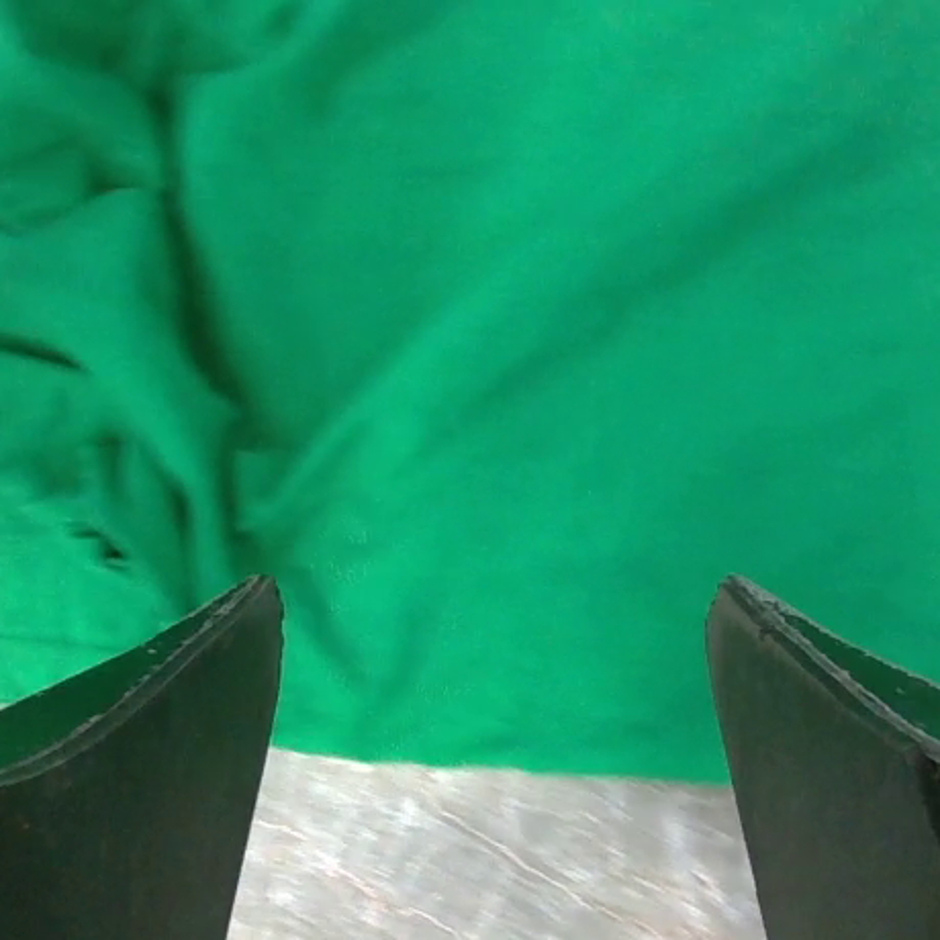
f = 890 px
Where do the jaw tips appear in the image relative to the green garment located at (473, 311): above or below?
below
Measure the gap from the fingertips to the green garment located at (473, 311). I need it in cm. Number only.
12.2
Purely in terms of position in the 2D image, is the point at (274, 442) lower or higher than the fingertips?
higher
